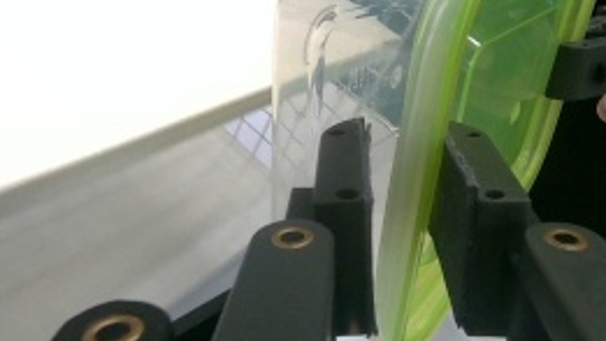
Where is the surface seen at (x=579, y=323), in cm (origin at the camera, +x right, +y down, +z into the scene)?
(3.3, 1.9, 5.7)

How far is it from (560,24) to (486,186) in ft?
0.448

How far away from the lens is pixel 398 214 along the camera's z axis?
0.109 metres

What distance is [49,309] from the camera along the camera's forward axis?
0.333m

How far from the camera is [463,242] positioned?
0.085 metres

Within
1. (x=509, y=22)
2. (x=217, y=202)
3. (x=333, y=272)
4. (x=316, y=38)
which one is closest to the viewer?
(x=333, y=272)

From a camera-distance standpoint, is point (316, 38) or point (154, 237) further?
point (154, 237)

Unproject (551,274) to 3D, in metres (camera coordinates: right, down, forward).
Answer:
(0.035, 0.015, 0.067)

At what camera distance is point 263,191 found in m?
0.467

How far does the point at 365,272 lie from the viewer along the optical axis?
0.085 m

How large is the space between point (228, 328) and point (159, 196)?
37.8 cm

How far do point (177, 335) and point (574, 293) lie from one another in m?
0.054

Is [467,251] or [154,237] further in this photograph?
[154,237]

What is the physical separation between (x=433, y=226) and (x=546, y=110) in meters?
0.131

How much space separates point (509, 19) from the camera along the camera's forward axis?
0.579ft

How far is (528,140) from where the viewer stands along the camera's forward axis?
0.206m

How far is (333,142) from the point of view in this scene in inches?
4.21

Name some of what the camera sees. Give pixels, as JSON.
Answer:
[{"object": "container", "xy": [363, 26]}]
